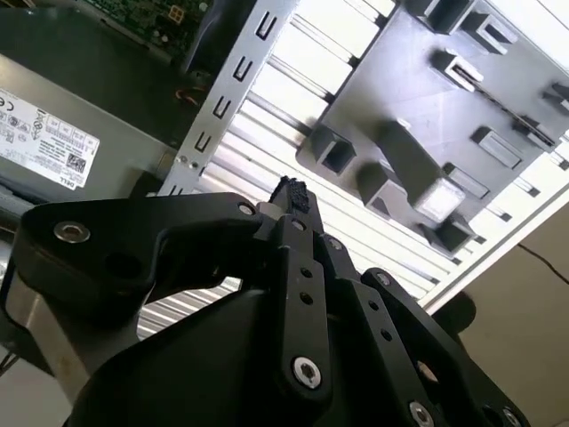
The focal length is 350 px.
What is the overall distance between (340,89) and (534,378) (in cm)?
234.4

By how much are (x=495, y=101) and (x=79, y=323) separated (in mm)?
381

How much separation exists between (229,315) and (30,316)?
0.130ft

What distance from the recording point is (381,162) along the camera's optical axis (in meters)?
0.371

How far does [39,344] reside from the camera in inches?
2.71

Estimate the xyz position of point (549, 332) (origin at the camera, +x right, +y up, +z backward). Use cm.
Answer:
(133.2, -59.7, -174.0)

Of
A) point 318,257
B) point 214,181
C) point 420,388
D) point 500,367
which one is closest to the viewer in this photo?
point 420,388

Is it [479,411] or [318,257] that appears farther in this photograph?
[318,257]

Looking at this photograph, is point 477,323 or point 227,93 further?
point 477,323

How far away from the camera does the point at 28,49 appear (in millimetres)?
200

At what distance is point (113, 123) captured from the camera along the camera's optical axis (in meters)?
0.200

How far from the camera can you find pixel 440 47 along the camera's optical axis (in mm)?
313

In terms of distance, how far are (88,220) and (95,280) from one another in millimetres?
18

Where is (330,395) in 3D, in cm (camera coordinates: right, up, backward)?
(0.8, -3.2, -6.1)

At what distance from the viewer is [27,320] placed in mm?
71

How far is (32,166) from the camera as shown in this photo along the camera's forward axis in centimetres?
21.5

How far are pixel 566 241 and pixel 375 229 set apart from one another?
1438 mm

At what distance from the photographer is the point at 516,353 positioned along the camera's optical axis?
1827 millimetres

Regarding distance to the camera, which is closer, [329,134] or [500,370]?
[329,134]

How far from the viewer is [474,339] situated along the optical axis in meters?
1.755

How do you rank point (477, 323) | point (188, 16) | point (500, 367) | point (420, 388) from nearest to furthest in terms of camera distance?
1. point (420, 388)
2. point (188, 16)
3. point (477, 323)
4. point (500, 367)

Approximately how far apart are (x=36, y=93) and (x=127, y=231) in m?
0.169

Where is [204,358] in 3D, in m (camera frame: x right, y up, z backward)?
(-0.014, -0.026, -0.064)
